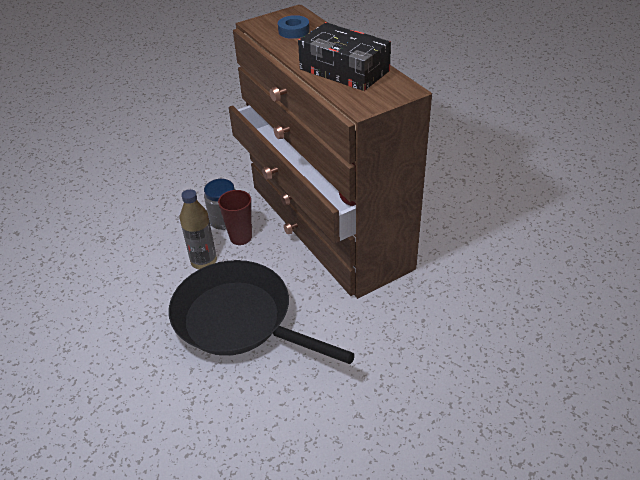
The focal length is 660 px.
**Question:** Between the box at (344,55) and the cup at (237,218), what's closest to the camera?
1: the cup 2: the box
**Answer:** 2

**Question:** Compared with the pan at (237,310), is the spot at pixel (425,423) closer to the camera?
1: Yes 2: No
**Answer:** 1

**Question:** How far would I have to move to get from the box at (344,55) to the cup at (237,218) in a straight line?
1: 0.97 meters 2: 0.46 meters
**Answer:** 2

